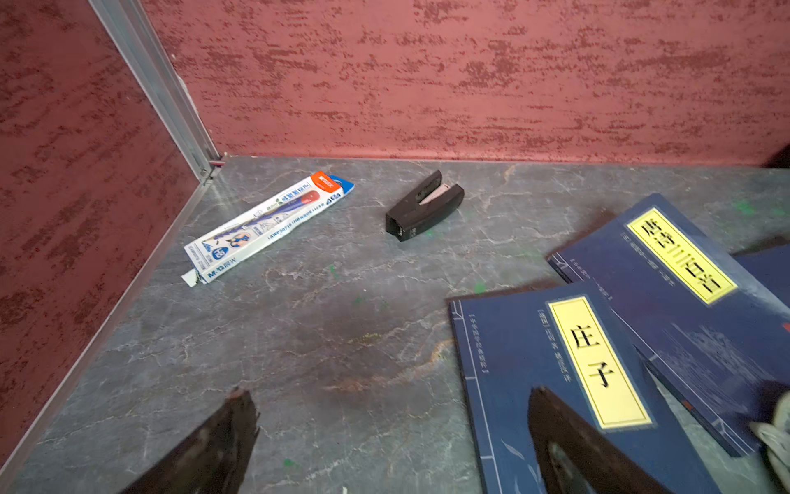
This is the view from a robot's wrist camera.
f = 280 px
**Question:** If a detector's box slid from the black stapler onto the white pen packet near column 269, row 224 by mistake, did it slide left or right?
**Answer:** Left.

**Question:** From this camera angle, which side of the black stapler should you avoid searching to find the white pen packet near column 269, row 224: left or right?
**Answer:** Right.

